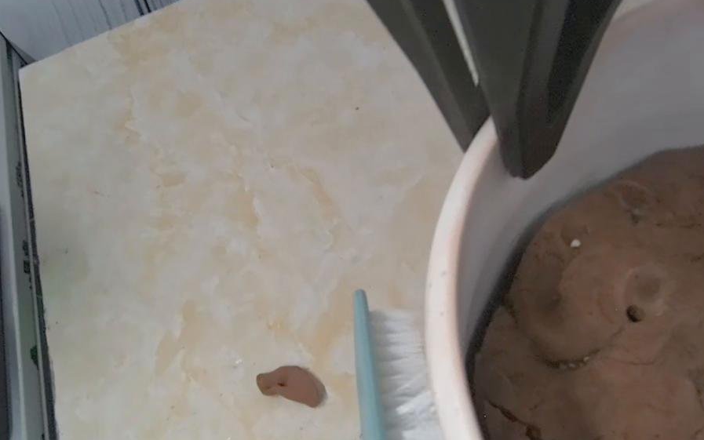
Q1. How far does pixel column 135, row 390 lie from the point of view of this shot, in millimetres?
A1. Approximately 309 millimetres.

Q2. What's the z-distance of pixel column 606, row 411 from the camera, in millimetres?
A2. Approximately 134 millimetres.

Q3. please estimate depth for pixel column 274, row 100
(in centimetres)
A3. Approximately 42.2 centimetres.

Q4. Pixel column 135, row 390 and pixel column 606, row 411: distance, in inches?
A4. Approximately 10.5 inches.

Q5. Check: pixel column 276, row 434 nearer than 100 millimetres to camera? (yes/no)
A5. No.

